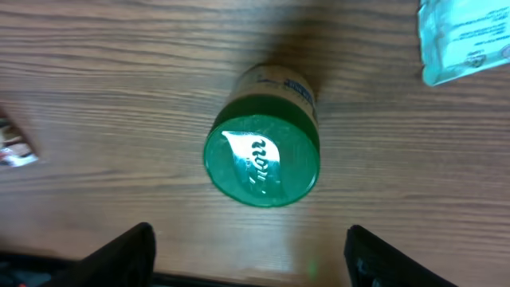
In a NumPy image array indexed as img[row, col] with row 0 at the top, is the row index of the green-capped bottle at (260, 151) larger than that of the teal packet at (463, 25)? yes
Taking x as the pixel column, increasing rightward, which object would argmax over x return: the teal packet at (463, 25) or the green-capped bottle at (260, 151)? the teal packet
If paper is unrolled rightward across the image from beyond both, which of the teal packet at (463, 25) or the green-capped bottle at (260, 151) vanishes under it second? the teal packet
